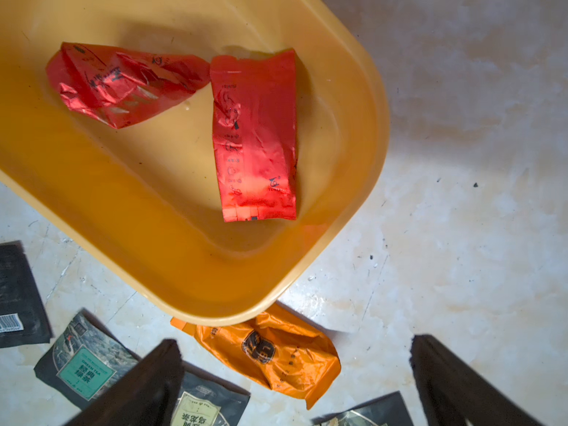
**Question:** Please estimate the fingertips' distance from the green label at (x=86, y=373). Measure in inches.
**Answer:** about 10.0 inches

